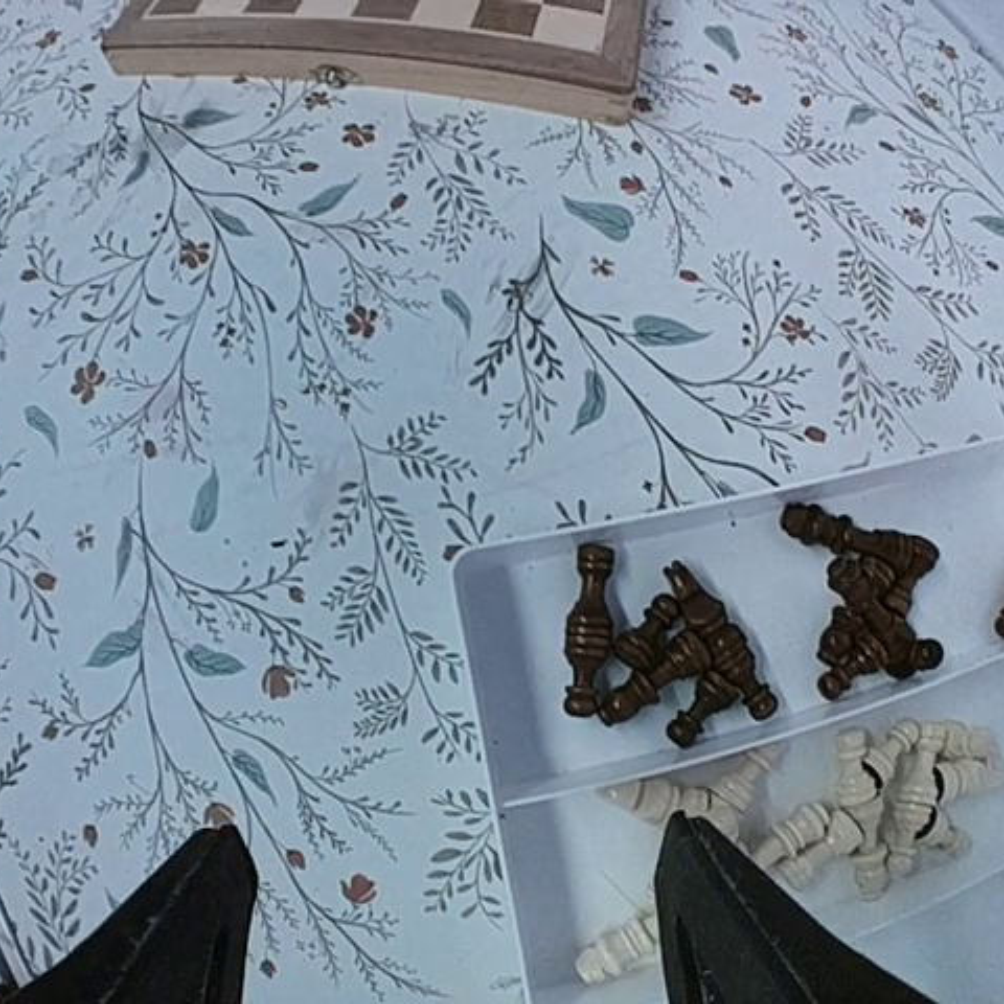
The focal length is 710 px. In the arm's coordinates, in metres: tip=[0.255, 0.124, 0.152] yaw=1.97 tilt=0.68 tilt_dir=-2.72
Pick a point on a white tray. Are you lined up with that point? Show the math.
White tray: at (1002, 500)
Where the gripper would land if lowered vertically: (458, 750)
Error right in the picture: about 0.242 m
Error up in the picture: about 0.080 m
Picture right, in the arm's axes = (cos(yaw), sin(yaw)) = (cos(1.97), sin(1.97)) = (-0.389, 0.921)
Picture up, in the arm's axes = (-sin(yaw), cos(yaw)) = (-0.921, -0.389)
Move = error right * picture right + error up * picture up = 0.242 * (-0.389, 0.921) + 0.080 * (-0.921, -0.389) = (-0.168, 0.192) m
New position = tip + move = (0.255, 0.124) + (-0.168, 0.192) = (0.087, 0.316) m
Length of the move = sqrt((-0.168)^2 + 0.192^2) = 0.255 m
Lined up (within 0.02 m)? 0.255 >= 0.02, so no
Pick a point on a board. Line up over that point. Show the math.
Board: at (559, 57)
Where the gripper would land if lowered vertically: (458, 750)
Error right in the picture: about 0.055 m
Error up in the picture: about 0.294 m
Picture right, in the arm's axes = (cos(yaw), sin(yaw)) = (cos(1.97), sin(1.97)) = (-0.389, 0.921)
Picture up, in the arm's axes = (-sin(yaw), cos(yaw)) = (-0.921, -0.389)
Move = error right * picture right + error up * picture up = 0.055 * (-0.389, 0.921) + 0.294 * (-0.921, -0.389) = (-0.292, -0.064) m
New position = tip + move = (0.255, 0.124) + (-0.292, -0.064) = (-0.037, 0.060) m
Length of the move = sqrt((-0.292)^2 + (-0.064)^2) = 0.299 m
Lined up to begin with (within 0.02 m)? 0.299 >= 0.02, so no
